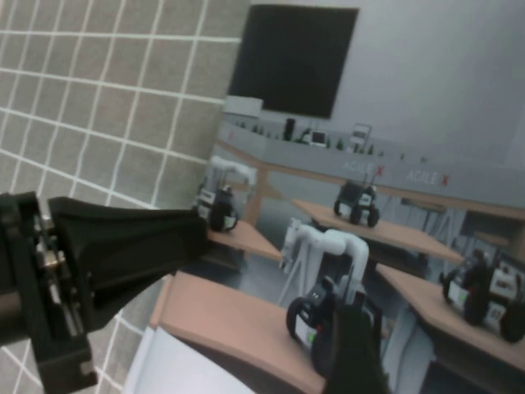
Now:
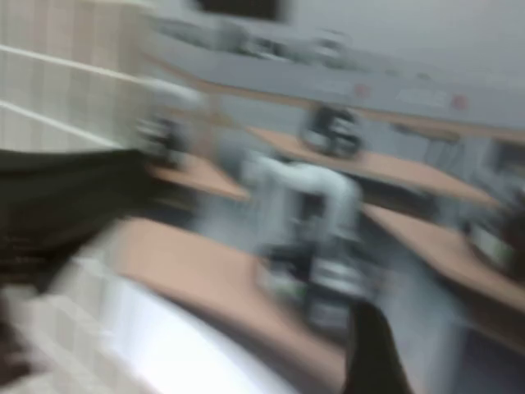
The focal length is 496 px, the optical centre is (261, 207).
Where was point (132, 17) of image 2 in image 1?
[201, 111]
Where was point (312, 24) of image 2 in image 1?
[347, 121]
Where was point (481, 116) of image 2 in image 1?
[470, 190]
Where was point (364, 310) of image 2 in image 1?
on the gripper
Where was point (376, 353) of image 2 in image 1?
on the gripper
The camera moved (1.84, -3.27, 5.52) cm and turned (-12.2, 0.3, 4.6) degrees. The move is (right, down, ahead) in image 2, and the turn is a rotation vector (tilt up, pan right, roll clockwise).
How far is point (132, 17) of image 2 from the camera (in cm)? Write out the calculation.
In image 1: (201, 111)
Lens distortion: small
Corrected for the turn = (201, 111) rotated by (12.2, -0.3, -4.6) degrees = (182, 1)
Shift in x = 182 − 132 = 50 px
Pixels from centre = 182 − 261 = -79 px
Depth = (focal length × move right − pixels from centre × move ahead) ÷ shift = (496 × 1.84 − (-79) × 5.52) ÷ 50 = (912.64 − (-436.08)) ÷ 50 = 1348.72 ÷ 50 = 27.0 cm
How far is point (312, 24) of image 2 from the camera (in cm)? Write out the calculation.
In image 1: (347, 121)
Lens distortion: small
Corrected for the turn = (347, 121) rotated by (12.2, -0.3, -4.6) degrees = (338, -1)
Shift in x = 338 − 312 = 26 px
Pixels from centre = 338 − 261 = 77 px
Depth = (focal length × move right − pixels from centre × move ahead) ÷ shift = (496 × 1.84 − 77 × 5.52) ÷ 26 = (912.64 − 425.04) ÷ 26 = 487.6 ÷ 26 = 18.8 cm
